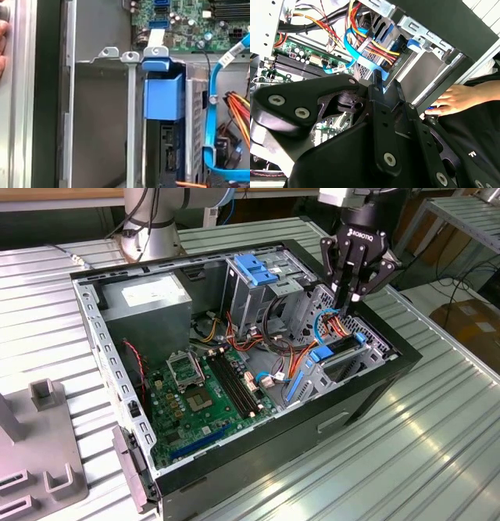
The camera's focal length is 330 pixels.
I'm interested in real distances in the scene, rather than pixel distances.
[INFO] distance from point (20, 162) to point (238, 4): 34.2 centimetres
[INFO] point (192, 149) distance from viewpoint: 21.8 centimetres
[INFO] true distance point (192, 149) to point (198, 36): 16.2 centimetres
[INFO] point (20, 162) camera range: 46.1 centimetres
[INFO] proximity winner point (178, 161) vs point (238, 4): point (178, 161)
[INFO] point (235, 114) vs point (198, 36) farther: point (198, 36)
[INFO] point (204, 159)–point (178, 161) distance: 5.7 centimetres
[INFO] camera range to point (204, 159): 26.9 centimetres
